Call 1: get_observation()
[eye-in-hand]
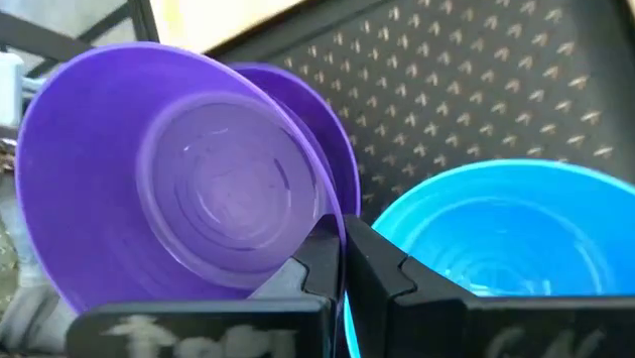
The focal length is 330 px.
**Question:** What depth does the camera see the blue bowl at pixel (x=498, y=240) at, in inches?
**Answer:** ~5.8 in

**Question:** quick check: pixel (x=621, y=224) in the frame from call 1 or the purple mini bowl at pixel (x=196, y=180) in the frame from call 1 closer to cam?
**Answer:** pixel (x=621, y=224) in the frame from call 1

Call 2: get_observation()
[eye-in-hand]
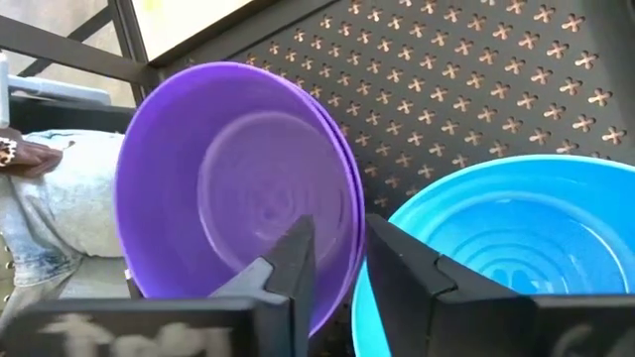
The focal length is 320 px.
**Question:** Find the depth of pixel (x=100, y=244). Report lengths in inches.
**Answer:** ~20.0 in

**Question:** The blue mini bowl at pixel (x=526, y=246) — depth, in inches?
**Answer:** ~5.3 in

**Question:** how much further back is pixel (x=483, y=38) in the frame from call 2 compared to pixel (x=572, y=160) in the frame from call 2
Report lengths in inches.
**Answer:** ~1.9 in

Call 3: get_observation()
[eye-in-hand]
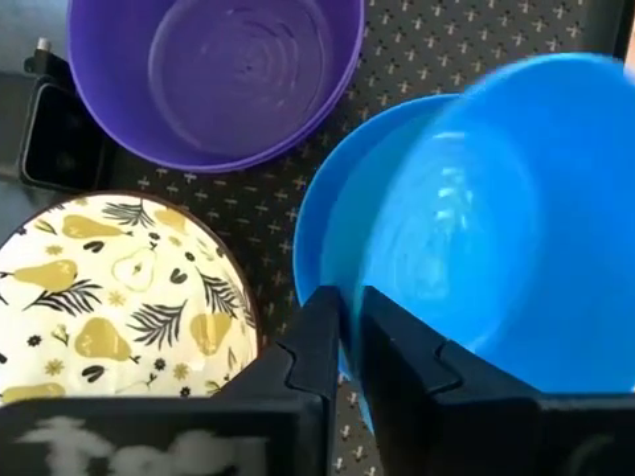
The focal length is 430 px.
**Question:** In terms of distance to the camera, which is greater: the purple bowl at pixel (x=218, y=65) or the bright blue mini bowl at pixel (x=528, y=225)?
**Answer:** the purple bowl

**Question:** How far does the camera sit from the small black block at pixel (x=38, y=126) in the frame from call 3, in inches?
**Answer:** ~6.8 in

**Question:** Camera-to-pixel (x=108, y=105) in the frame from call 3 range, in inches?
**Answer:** ~6.9 in

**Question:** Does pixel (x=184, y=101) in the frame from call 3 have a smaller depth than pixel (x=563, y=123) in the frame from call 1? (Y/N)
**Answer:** N

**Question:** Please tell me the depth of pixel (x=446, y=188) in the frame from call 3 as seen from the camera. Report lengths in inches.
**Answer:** ~5.4 in

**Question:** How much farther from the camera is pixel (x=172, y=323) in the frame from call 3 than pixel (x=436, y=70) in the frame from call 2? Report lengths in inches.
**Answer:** 2.2 in

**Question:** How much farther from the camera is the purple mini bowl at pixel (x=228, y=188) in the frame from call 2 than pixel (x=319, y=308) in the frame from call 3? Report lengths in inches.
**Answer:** 3.6 in

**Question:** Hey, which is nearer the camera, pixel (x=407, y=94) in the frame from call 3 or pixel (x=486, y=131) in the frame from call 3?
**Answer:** pixel (x=486, y=131) in the frame from call 3

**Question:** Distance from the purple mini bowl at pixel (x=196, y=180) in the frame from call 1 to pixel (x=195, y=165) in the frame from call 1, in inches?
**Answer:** ~0.3 in

